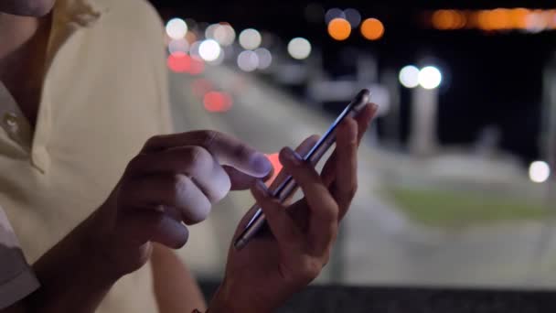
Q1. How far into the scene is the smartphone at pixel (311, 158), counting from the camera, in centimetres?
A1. Roughly 73.9 centimetres

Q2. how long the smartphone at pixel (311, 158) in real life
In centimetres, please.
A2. Roughly 14.3 centimetres

